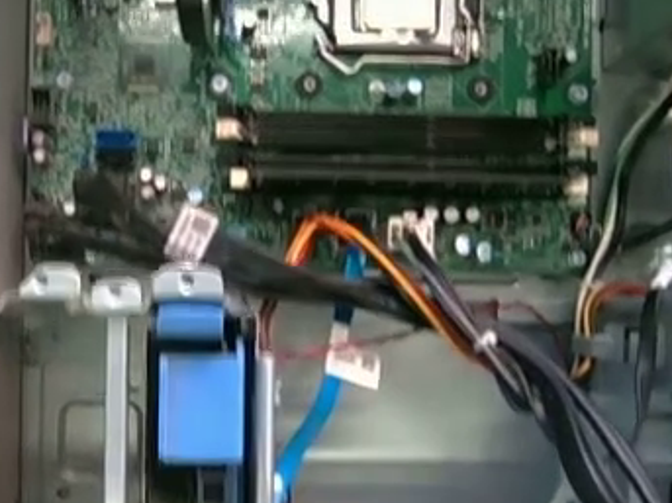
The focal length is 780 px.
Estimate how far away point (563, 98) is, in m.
0.338
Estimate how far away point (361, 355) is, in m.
0.298
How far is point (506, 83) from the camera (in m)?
0.338
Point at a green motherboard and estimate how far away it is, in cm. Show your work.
Position in the image: (367, 53)
Opposite edges: (30, 61), (592, 61)
Apparent size = 592 - 30 = 562 px
Physical size ≈ 24.5 cm
Distance from the camera = focal length · physical size / apparent size = 780 · 24.5 / 562 = 34.0 cm
